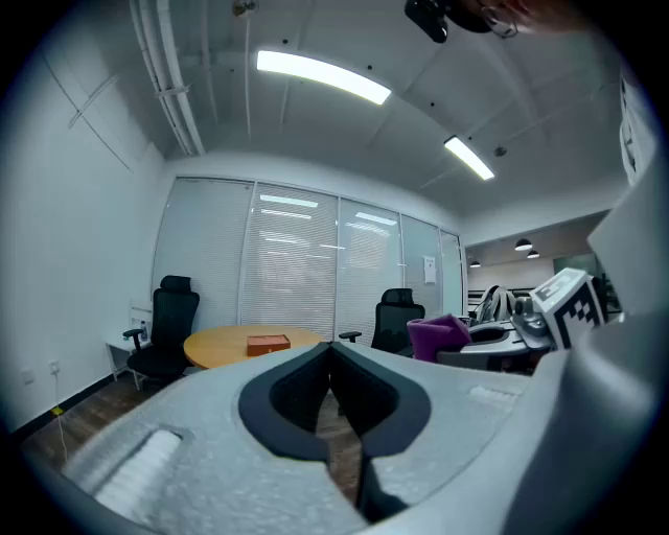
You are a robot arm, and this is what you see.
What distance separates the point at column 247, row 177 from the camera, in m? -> 1.72 m from the camera.
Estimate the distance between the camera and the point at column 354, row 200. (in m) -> 2.24 m from the camera.
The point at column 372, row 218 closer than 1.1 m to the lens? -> No.
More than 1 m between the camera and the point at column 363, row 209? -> Yes.
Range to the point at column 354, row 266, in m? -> 2.10 m or so.
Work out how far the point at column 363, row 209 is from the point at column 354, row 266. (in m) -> I'd say 0.91 m.
